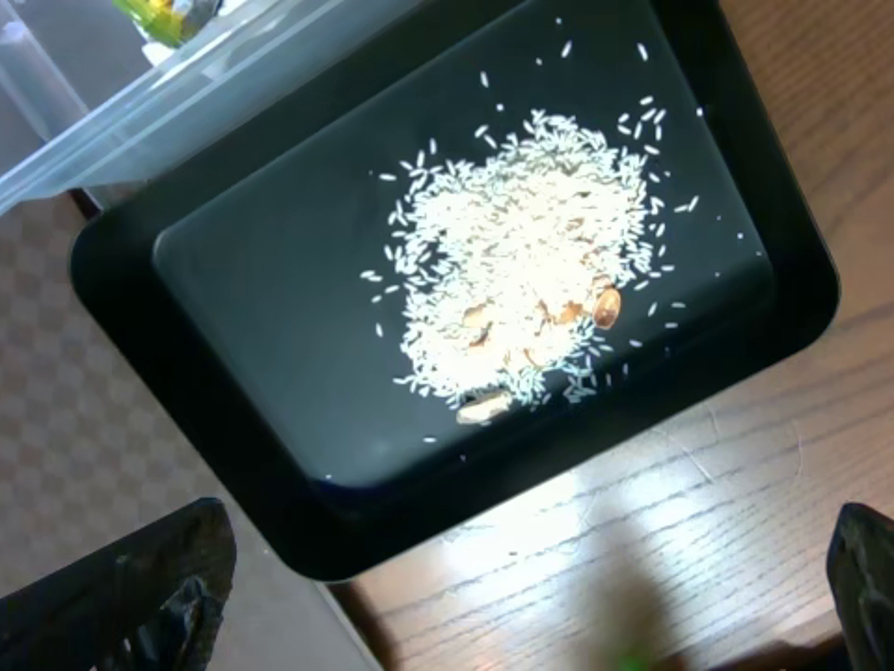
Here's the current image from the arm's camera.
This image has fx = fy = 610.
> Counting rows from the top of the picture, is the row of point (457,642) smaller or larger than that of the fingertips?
The row number is larger for point (457,642).
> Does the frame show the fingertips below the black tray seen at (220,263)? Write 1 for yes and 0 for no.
1.
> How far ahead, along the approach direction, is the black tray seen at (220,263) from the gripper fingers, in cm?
19.1 centimeters along the approach axis.
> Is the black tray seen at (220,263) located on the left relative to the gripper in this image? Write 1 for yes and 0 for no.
1
